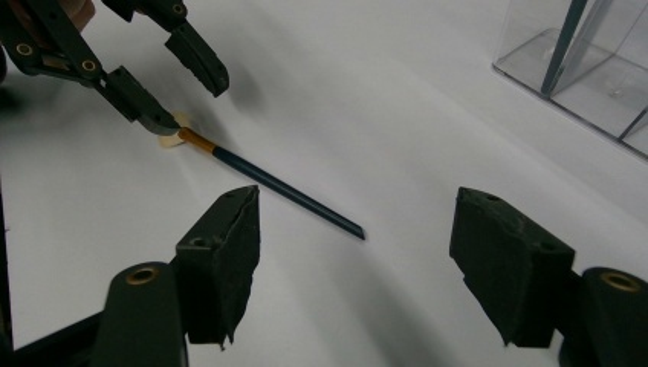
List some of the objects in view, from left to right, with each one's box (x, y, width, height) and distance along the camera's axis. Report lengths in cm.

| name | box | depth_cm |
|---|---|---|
| clear acrylic holder | [494, 0, 154, 158] | 15.8 |
| dark stick | [541, 0, 46, 98] | 17.5 |

